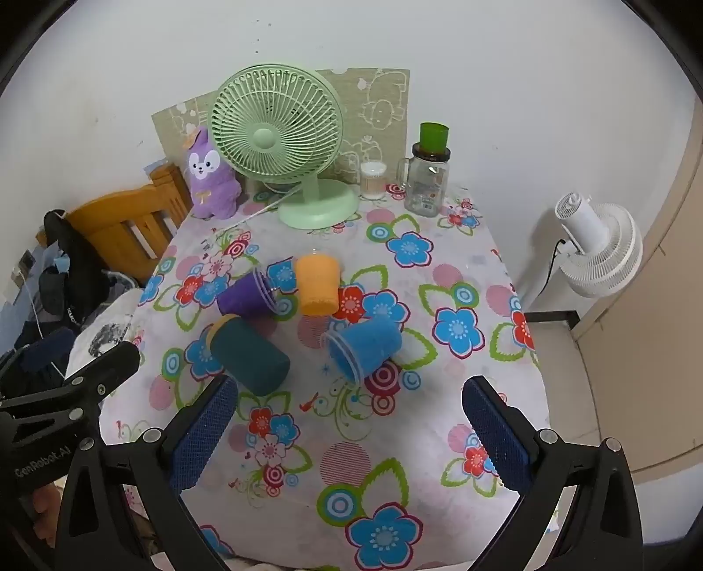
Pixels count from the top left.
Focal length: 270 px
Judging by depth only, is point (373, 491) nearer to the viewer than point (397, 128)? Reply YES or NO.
YES
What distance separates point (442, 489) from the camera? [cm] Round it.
24
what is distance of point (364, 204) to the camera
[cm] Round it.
56
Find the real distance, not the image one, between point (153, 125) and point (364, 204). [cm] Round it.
58
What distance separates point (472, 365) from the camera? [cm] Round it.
34
